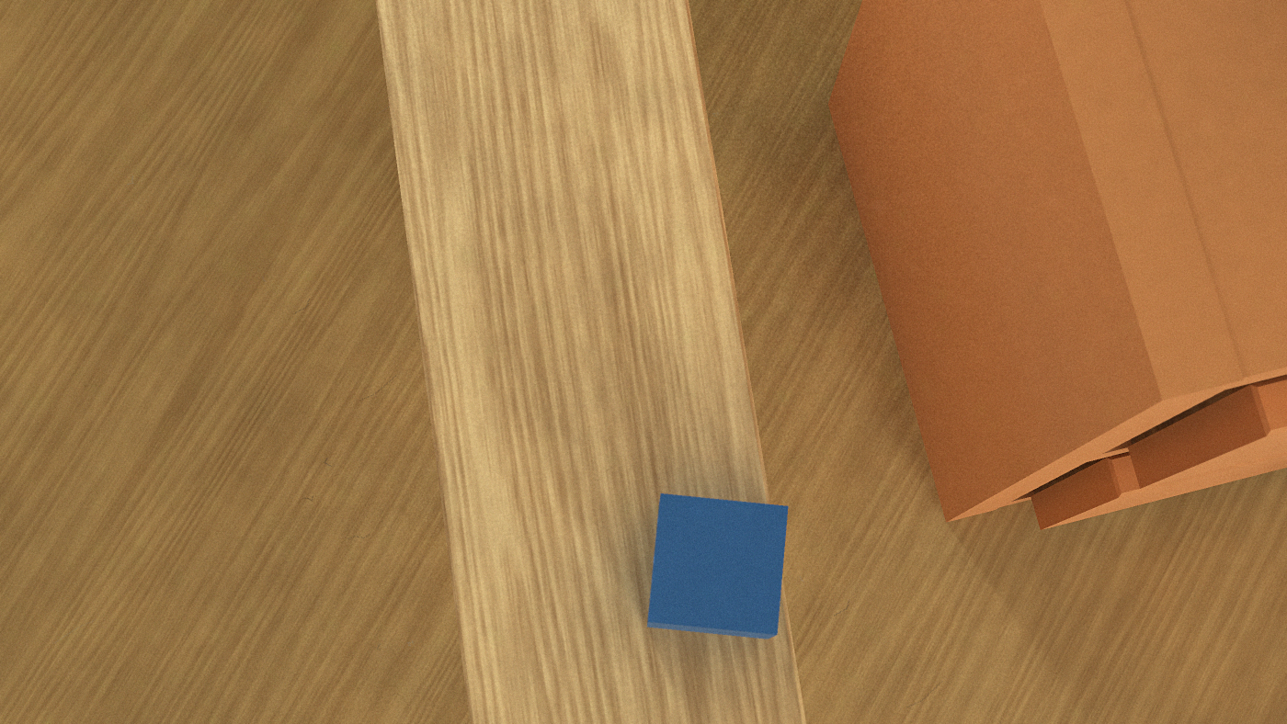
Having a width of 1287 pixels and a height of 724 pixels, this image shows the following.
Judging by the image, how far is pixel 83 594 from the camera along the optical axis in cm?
64.5

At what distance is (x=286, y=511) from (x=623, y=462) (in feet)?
0.756

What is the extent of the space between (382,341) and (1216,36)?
1.134ft

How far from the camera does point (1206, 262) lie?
39.2cm

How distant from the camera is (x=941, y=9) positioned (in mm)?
486

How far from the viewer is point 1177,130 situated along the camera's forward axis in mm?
398

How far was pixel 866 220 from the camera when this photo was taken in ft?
2.168

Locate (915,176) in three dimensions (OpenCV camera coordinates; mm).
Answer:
(84, -57, 566)

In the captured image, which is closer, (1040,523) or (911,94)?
(911,94)

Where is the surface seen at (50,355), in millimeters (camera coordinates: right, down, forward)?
(-213, -2, 660)

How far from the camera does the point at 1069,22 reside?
40.2 centimetres

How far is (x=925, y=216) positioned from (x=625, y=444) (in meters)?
0.156

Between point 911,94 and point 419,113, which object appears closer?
point 419,113

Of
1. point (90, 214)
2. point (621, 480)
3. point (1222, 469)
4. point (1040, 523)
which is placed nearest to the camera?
point (621, 480)

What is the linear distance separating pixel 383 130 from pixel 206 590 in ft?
0.584

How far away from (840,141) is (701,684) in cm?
28.2

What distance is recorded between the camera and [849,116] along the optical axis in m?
0.644

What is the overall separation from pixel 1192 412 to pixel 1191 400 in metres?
0.055

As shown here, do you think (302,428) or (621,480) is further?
(302,428)

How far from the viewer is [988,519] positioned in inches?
25.66

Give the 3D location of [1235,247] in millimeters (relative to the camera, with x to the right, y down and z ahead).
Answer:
(127, -24, 393)

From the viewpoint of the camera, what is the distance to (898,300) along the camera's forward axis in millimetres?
638

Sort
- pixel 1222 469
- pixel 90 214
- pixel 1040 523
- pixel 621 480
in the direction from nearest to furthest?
pixel 621 480 < pixel 1222 469 < pixel 1040 523 < pixel 90 214
